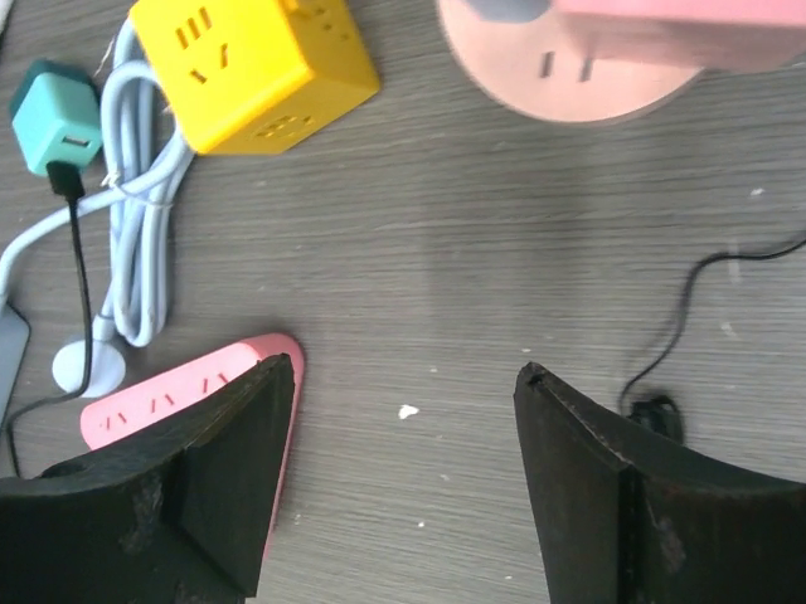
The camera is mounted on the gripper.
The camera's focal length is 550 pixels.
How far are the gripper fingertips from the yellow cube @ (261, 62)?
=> 116 mm.
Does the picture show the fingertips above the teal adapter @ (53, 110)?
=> No.
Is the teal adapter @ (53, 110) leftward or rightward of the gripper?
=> Left.
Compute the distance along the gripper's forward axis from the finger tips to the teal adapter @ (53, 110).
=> 158 mm.
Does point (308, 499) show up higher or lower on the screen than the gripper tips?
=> Lower.
